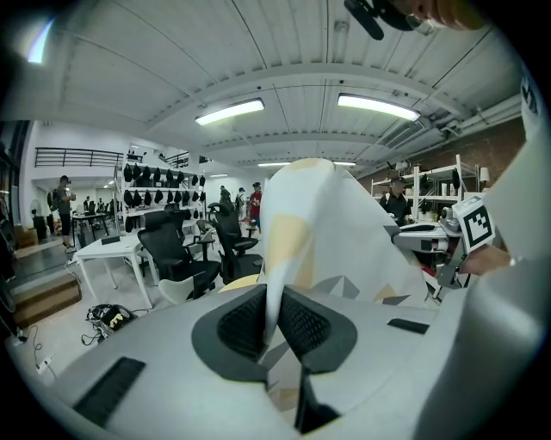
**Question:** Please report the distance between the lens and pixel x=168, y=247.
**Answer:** ~121.0 cm.

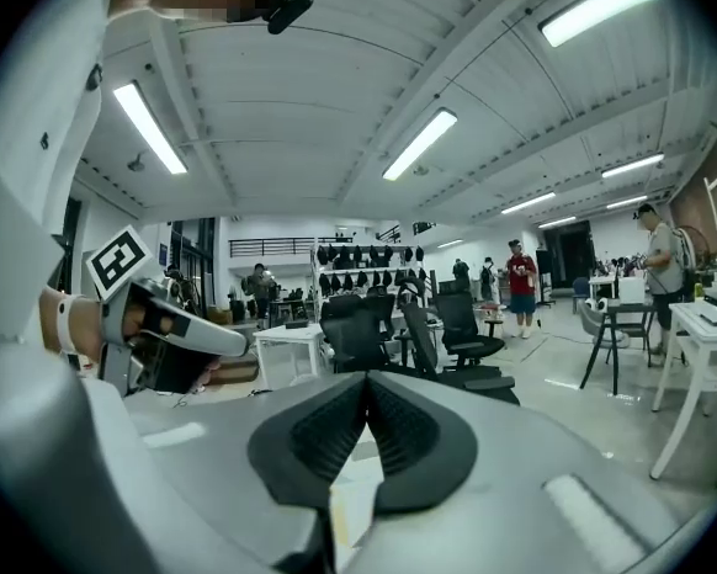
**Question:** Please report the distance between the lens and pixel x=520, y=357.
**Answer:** ~190.5 cm.

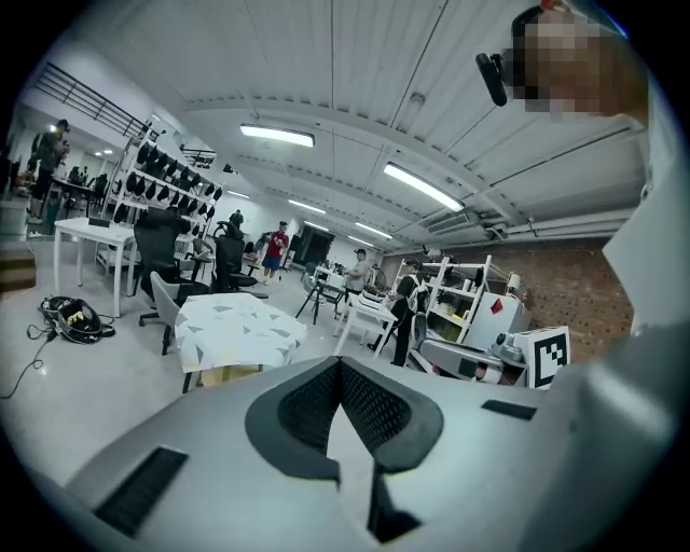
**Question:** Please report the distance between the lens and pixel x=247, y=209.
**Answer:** ~486.0 cm.

